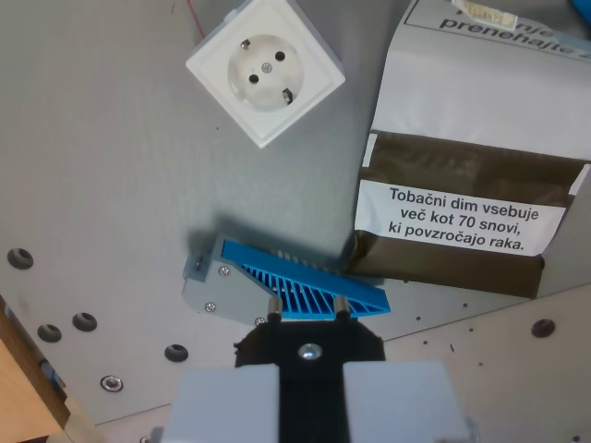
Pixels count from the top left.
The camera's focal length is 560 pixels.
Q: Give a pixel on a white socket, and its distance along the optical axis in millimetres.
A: (265, 69), 308 millimetres
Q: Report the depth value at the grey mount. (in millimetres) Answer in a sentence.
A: By my estimate, the grey mount is 376 millimetres from the camera.
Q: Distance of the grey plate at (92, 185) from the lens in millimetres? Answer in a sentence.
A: Measured from the camera, the grey plate at (92, 185) is 375 millimetres away.
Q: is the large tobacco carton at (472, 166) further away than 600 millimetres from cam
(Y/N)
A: N.
